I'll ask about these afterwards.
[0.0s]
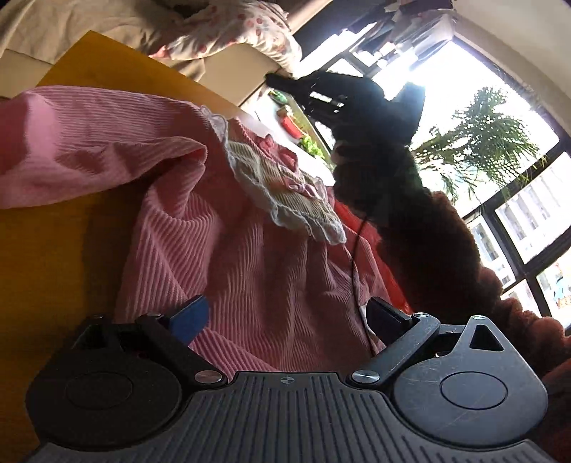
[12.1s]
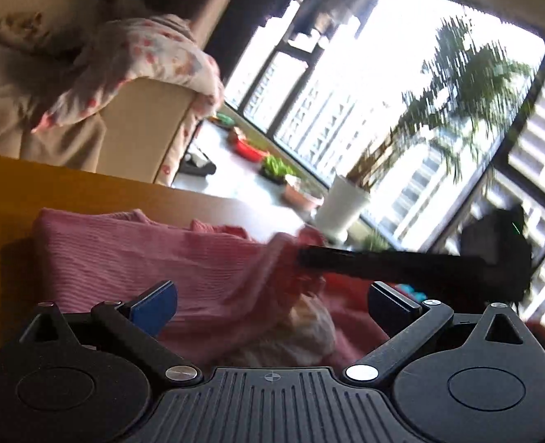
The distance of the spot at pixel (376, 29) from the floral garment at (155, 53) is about two hundred ten centimetres.
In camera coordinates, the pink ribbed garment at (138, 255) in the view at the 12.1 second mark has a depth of twenty-one centimetres.
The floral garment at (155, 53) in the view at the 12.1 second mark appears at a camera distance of fifty-eight centimetres.
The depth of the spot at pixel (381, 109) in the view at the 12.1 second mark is two hundred fifteen centimetres.
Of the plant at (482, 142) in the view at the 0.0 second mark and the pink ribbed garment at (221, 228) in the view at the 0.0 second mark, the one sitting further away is the plant.
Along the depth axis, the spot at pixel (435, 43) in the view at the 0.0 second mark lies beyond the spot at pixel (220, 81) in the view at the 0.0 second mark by eighty-five centimetres.
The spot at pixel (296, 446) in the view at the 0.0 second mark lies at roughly four centimetres from the camera.
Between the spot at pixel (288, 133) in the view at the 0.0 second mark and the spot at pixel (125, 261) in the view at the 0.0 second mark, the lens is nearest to the spot at pixel (125, 261) in the view at the 0.0 second mark.
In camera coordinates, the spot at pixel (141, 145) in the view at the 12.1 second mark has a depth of seventy-four centimetres.
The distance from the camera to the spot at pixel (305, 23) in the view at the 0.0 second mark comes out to ninety-seven centimetres.
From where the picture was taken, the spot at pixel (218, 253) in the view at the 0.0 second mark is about nineteen centimetres away.
